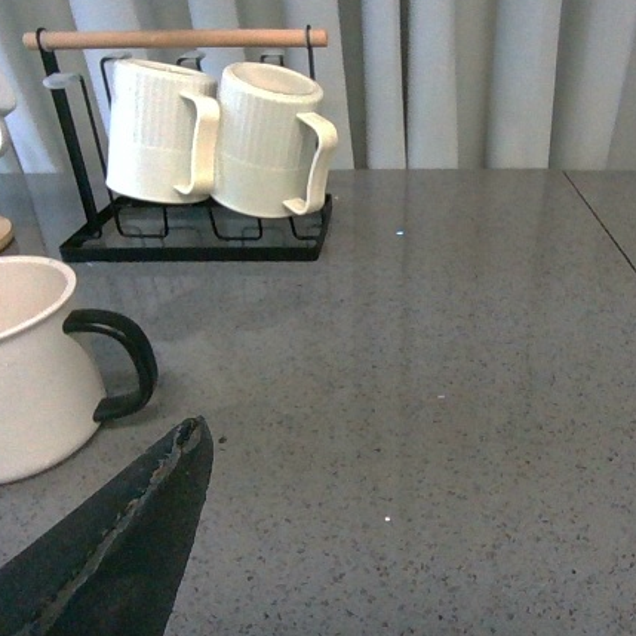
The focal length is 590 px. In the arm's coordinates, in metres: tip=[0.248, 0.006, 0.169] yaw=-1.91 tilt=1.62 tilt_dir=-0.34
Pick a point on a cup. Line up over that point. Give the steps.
Cup: pixel (6, 384)
Where the gripper would land: below the image
Gap right in the image: about -0.182 m
Gap up in the image: about 0.138 m
Image right, in the arm's axes = (cos(yaw), sin(yaw)) = (cos(-1.91), sin(-1.91)) = (-0.333, -0.943)
Image up, in the arm's axes = (-sin(yaw), cos(yaw)) = (0.943, -0.333)
Move = gap right * image right + gap up * image up = -0.182 * (-0.333, -0.943) + 0.138 * (0.943, -0.333) = (0.191, 0.126) m
New position = tip + move = (0.248, 0.006) + (0.191, 0.126) = (0.439, 0.132) m
Length of the move = sqrt(0.191^2 + 0.126^2) = 0.229 m
Lined up already (within 0.02 m)? 0.229 >= 0.02, so no
